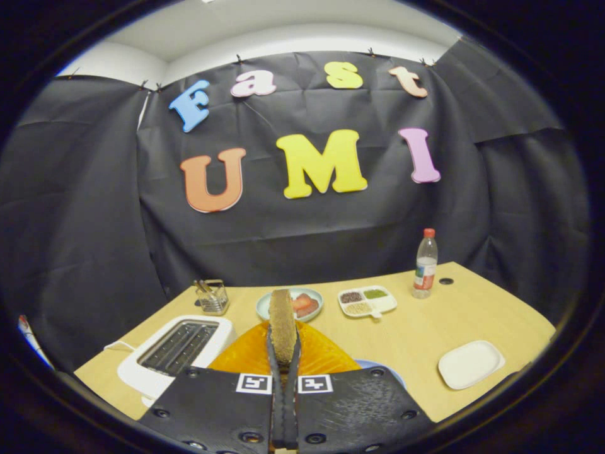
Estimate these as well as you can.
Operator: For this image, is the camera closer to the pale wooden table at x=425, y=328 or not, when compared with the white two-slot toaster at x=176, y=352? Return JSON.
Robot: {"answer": false}
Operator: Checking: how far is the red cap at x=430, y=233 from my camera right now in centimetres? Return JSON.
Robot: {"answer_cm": 48.8}
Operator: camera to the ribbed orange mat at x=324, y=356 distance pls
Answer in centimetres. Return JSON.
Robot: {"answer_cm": 8.3}
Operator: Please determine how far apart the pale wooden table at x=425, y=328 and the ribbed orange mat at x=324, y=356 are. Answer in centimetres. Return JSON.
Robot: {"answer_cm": 45.2}
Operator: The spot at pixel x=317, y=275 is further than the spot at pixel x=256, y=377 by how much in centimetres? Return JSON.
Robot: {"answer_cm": 80.2}
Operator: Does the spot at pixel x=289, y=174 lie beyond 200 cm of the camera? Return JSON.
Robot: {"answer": false}
